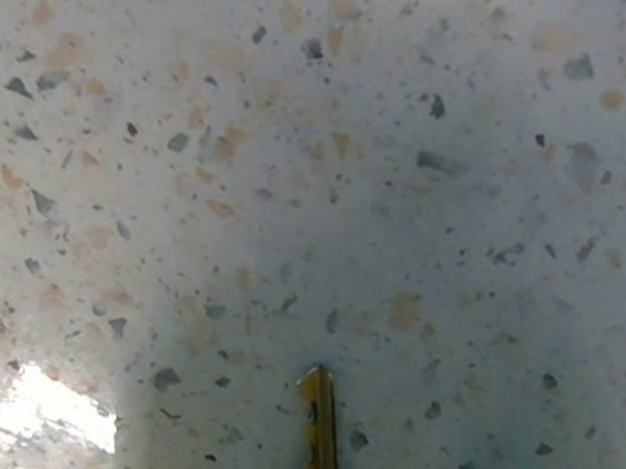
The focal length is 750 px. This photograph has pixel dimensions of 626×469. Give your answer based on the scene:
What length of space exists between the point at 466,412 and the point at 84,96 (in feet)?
0.186

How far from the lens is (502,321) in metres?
0.085

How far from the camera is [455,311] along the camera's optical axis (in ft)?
0.279

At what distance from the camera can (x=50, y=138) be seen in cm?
8.5

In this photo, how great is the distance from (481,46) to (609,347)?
0.037m

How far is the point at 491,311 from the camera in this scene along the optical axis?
85mm

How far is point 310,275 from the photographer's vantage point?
0.086 m

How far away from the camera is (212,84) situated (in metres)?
0.083

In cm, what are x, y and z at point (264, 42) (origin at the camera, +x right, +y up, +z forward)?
(-0.5, 2.1, 8.2)

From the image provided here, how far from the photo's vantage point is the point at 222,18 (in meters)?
0.082

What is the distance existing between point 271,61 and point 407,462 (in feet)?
0.161

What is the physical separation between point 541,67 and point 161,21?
4.1cm

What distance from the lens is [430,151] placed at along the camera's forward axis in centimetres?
8.3

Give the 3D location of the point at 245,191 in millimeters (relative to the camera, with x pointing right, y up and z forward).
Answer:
(-8, 5, 85)

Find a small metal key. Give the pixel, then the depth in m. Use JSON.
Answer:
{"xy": [321, 462], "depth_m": 0.088}
